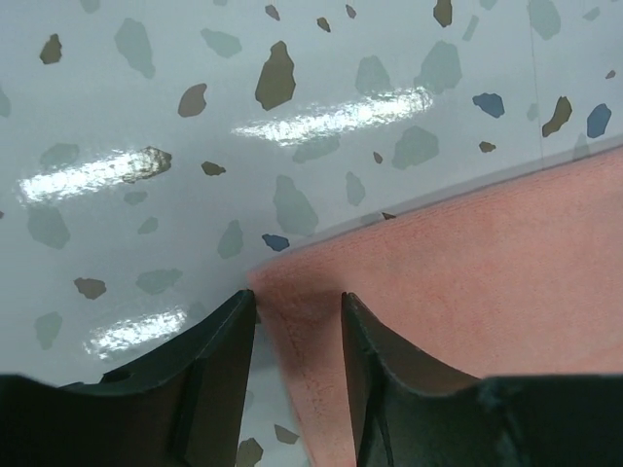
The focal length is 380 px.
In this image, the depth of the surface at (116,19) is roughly 130 millimeters.
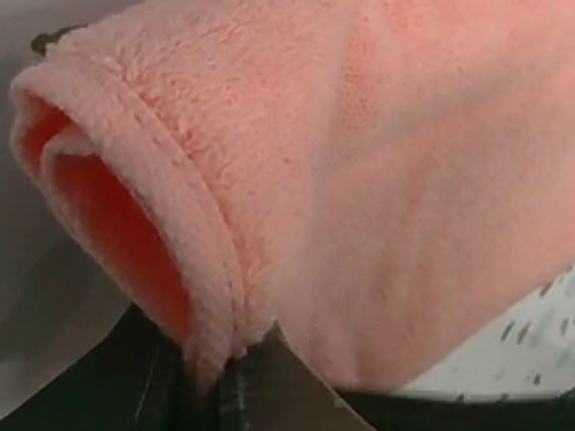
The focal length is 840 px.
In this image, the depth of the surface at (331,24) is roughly 136 millimeters.
